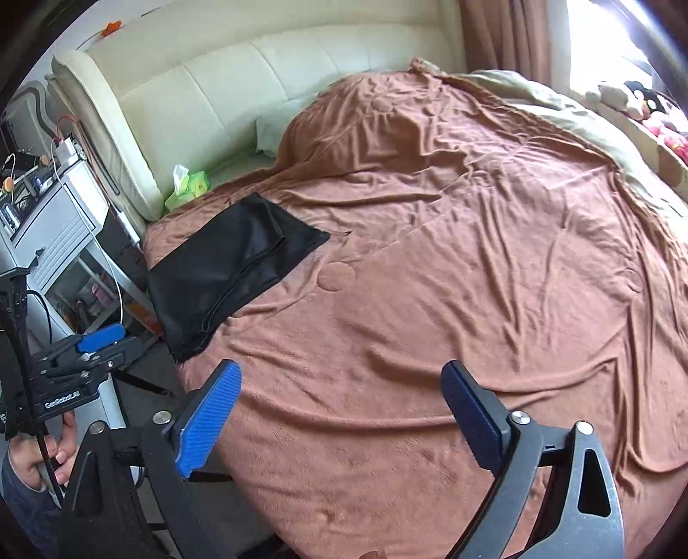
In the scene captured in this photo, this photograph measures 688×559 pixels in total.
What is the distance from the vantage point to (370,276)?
40.5 centimetres

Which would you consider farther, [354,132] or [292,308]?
[354,132]

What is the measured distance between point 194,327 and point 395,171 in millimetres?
517

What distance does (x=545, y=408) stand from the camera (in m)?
0.239

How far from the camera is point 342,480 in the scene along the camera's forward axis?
23.5cm

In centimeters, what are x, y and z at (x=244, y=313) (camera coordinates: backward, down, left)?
(-38.8, 3.7, 14.9)

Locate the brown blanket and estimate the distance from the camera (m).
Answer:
[452, 258], 0.405 m

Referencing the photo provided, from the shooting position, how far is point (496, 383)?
0.268 m

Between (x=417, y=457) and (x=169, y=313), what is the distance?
45.3cm

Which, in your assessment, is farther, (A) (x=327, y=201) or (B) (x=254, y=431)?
(A) (x=327, y=201)

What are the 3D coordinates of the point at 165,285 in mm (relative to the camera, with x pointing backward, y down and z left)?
(-449, -7, 354)

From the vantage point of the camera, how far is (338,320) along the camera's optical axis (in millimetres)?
360

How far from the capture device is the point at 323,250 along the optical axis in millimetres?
451

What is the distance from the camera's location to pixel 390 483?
22.6 centimetres

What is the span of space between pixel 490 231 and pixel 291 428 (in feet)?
1.464

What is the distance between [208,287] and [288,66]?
962mm

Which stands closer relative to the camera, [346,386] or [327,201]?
[346,386]

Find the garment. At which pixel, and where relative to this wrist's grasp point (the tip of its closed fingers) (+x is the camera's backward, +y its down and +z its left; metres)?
(228, 267), offset (-0.324, -0.076, 0.208)

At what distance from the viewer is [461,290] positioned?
0.367m
